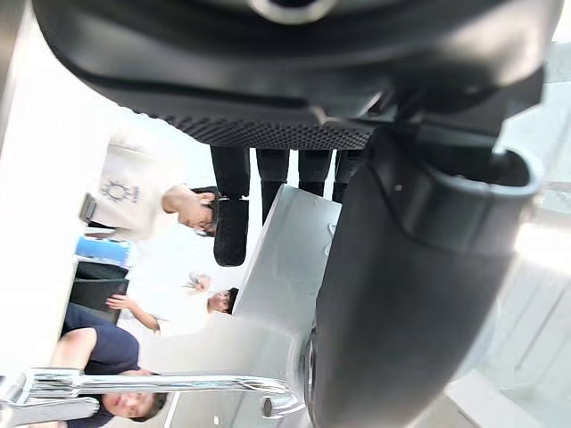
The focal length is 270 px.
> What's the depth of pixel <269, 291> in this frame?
0.101 meters or so.
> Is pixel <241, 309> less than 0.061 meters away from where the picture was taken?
No.
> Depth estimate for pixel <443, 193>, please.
Looks like 0.043 meters.
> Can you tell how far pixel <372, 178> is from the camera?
That's 0.052 meters.
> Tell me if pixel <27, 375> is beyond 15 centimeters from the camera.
Yes.
